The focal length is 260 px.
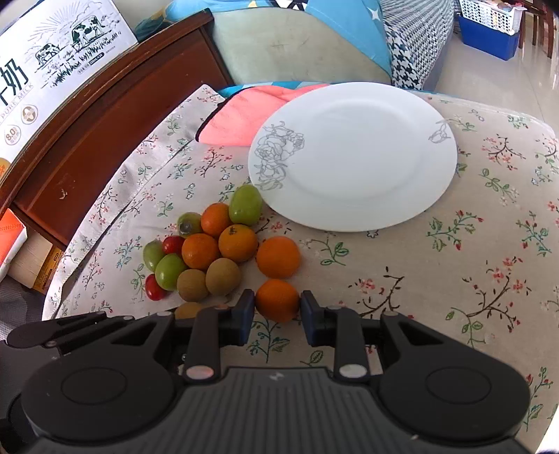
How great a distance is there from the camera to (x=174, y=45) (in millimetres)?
338

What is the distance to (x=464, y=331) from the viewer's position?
12.8cm

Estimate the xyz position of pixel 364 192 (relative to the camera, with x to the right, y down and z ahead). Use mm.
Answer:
(74, -36, 207)

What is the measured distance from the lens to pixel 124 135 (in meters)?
0.34

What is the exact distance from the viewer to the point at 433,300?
5.78 inches

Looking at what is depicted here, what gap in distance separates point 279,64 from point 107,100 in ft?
0.96

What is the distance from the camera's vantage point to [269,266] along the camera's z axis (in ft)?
0.59

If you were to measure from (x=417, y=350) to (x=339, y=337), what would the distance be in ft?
0.08

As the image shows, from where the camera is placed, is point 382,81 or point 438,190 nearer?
point 438,190

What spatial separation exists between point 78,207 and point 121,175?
9.0 cm

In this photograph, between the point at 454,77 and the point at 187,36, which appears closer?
the point at 187,36

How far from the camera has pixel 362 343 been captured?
70 mm

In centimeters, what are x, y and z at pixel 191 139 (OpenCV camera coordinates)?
(-13.4, -15.1, 37.8)

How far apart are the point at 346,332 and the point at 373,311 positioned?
0.09 m

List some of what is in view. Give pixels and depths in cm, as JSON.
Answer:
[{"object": "empty white plate", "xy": [353, 157], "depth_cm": 23.1}, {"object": "dark wooden headboard", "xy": [87, 115], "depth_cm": 27.9}]

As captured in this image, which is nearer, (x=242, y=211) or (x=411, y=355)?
(x=411, y=355)

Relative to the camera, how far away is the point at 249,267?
0.681ft

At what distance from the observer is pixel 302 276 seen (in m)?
0.19
